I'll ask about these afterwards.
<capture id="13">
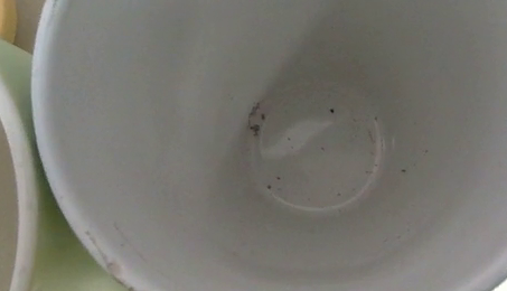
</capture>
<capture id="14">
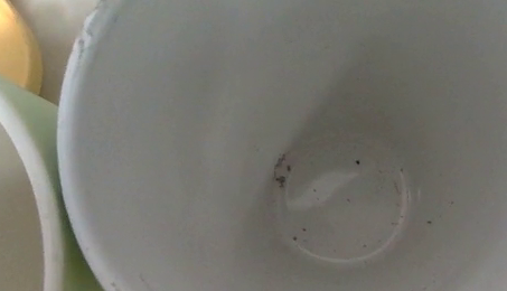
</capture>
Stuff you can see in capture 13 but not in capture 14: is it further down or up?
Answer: down
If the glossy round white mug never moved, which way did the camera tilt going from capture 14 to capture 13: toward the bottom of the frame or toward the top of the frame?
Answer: toward the bottom of the frame
